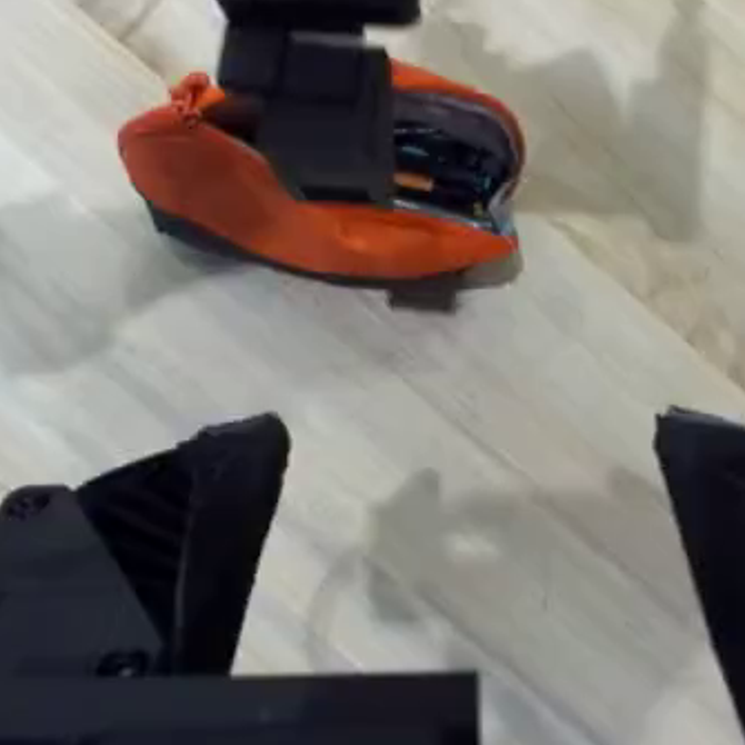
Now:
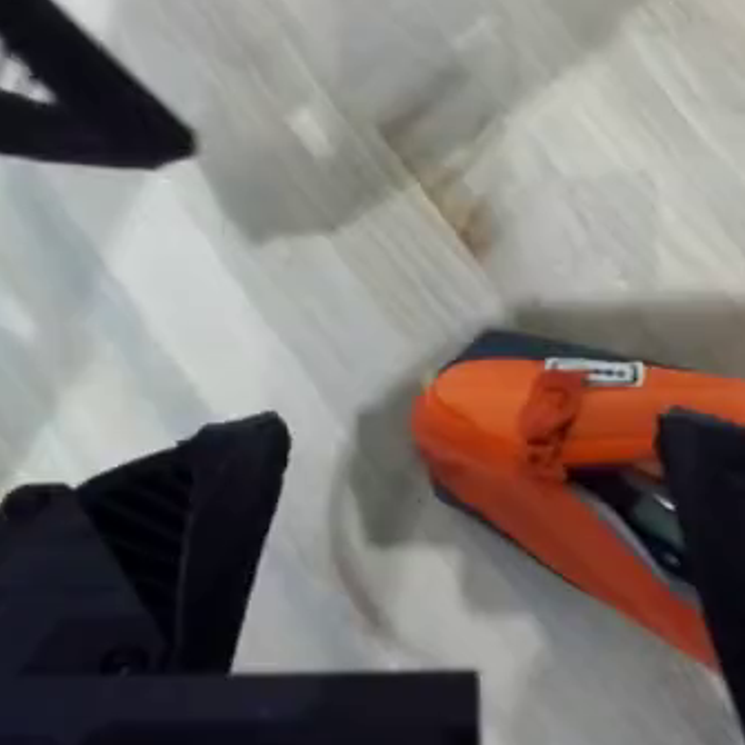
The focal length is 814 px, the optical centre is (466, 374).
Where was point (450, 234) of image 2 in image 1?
[141, 65]
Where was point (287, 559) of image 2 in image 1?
[59, 310]
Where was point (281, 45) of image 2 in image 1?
out of view
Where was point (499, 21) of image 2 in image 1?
out of view
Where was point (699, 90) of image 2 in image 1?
out of view
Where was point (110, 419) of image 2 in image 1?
out of view
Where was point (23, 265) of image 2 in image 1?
out of view
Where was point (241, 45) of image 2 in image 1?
out of view
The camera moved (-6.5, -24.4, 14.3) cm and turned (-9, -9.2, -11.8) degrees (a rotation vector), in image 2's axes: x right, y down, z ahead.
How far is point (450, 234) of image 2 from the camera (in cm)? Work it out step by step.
Same point in image 1: (141, 65)
Lens distortion: small
With the camera's turn undone = (141, 65) rotated by (9, 9.2, 11.8) degrees = (349, -124)
Parallax in y = -124 - 234 = -358 px
Pixels from centre = -124 - 374 = -498 px
Depth = (focal length · move down - pixels from centre · move ahead) / parallax = (814 · (-24.4) - (-498) · 14.3) / (-358) = (-19861.6 - (-7121.4)) / (-358) = -12740.2 / (-358) = 35.6 cm
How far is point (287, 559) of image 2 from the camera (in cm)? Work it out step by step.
Same point in image 1: (59, 310)
Lens distortion: small
With the camera's turn undone = (59, 310) rotated by (9, 9.2, 11.8) degrees = (234, 120)
Parallax in y = 120 - 559 = -439 px
Pixels from centre = 120 - 374 = -254 px
Depth = (focal length · move down - pixels from centre · move ahead) / parallax = (814 · (-24.4) - (-254) · 14.3) / (-439) = (-19861.6 - (-3632.2)) / (-439) = -16229.4 / (-439) = 37.0 cm
